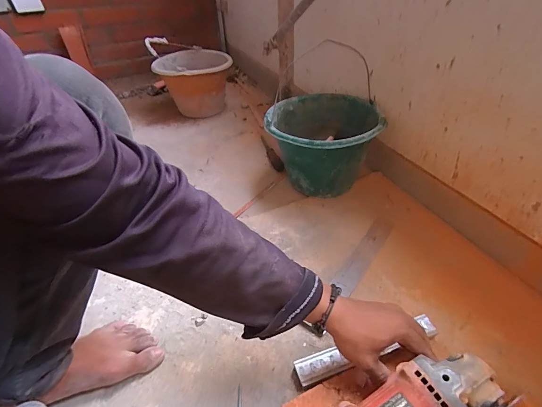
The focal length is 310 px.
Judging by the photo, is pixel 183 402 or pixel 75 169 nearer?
pixel 75 169

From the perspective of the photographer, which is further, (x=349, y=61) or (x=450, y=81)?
(x=349, y=61)

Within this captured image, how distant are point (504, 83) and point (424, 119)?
16.8 centimetres

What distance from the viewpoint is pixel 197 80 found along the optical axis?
1006 mm

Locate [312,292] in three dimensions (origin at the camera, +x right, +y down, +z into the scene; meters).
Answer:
(0.047, 0.097, 0.338)

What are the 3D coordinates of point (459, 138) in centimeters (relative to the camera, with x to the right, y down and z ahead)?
(36.0, -12.4, 56.4)

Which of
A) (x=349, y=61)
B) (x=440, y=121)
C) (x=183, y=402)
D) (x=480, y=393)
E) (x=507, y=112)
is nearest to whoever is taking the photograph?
(x=480, y=393)

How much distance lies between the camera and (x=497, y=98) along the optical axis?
0.48 m

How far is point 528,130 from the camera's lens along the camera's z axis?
45.0 cm

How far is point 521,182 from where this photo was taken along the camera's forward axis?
482 mm

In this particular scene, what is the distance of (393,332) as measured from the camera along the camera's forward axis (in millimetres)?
344

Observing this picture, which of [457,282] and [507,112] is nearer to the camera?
[507,112]

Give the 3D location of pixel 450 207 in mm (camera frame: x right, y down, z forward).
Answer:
(381, 8, 629)

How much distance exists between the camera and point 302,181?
0.71 metres

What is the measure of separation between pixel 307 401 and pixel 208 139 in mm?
779

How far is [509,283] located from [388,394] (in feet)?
1.25

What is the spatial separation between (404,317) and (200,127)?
0.87m

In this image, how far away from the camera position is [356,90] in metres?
0.92

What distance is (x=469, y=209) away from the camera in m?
0.59

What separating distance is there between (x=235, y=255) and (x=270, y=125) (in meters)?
0.40

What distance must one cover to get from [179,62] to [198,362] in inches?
39.01

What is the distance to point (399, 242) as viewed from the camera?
0.62m

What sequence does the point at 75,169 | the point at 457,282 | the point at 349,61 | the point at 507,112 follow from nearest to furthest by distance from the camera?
the point at 75,169, the point at 507,112, the point at 457,282, the point at 349,61
